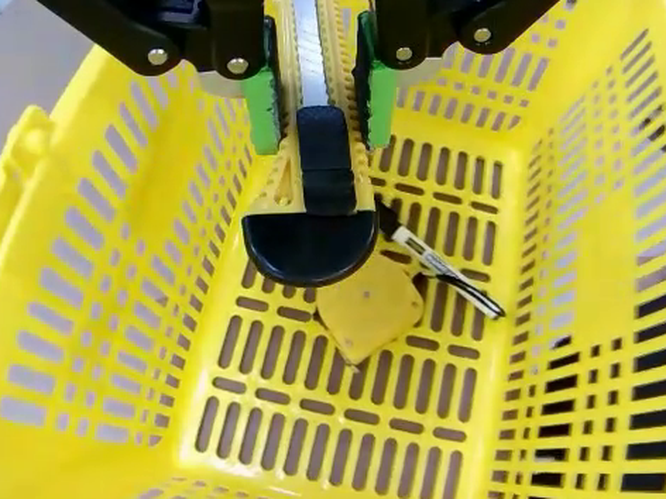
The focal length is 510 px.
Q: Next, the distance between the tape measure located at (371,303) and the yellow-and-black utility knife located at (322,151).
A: Roughly 18.0 cm.
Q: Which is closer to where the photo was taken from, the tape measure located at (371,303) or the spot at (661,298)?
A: The spot at (661,298).
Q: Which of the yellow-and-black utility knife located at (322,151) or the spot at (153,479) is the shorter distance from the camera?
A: The yellow-and-black utility knife located at (322,151).
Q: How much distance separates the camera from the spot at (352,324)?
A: Roughly 29.5 cm.
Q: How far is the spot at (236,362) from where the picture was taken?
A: Roughly 30.5 cm.
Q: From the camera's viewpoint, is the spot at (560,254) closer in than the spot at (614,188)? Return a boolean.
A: False
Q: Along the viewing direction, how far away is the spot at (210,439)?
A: Roughly 28.7 cm.
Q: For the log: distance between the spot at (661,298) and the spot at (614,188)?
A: Roughly 7.8 cm.
